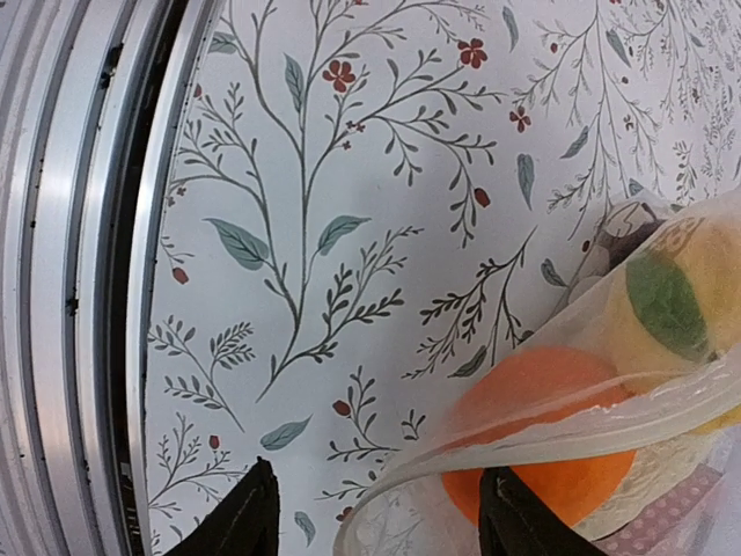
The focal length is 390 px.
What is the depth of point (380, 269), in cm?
19.2
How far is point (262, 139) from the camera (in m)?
0.168
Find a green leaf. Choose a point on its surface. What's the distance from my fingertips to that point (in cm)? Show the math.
Where the fingertips would meet: at (377, 477), depth ~ 9.3 cm
Green leaf: at (248, 249), depth ~ 17.4 cm
Ahead = object depth - fingertip depth = 17.4 - 9.3 = 8.1 cm
Right of the fingertips ~ -5.8 cm
Down from the fingertips ~ -6.4 cm
Straight-line distance = sqrt(ahead**2 + right**2 + down**2) = sqrt(8.1**2 + (-5.8)**2 + (-6.4)**2) = 11.8 cm
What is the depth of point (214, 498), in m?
0.184
